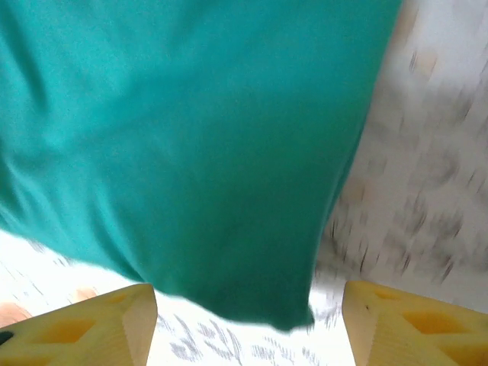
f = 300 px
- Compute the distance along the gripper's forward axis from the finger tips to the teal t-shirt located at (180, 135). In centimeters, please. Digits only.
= 5.2
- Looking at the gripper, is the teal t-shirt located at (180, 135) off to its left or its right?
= left
